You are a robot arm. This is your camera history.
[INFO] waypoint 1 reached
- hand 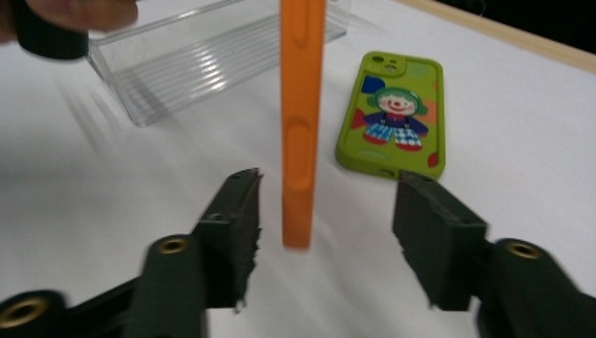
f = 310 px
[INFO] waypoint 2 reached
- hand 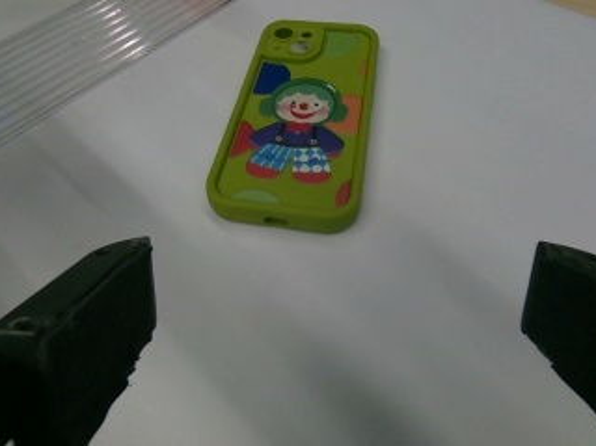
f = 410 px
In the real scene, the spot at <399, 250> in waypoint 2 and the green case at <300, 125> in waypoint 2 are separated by 8.5 cm, point to point.
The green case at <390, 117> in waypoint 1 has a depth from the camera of 24.2 cm.
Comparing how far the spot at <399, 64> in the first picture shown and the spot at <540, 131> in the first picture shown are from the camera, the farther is the spot at <399, 64> in the first picture shown.
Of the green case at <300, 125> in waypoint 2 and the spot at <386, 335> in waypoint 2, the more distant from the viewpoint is the green case at <300, 125> in waypoint 2.
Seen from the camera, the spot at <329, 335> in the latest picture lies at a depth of 16.9 cm.
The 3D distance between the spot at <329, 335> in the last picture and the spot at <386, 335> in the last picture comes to 2.4 cm.
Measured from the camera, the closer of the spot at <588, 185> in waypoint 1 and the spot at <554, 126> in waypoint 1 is the spot at <588, 185> in waypoint 1.
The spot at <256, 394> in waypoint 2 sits 15.9 cm from the camera.
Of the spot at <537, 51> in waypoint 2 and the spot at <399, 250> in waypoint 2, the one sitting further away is the spot at <537, 51> in waypoint 2.
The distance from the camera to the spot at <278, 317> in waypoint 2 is 17.5 cm.
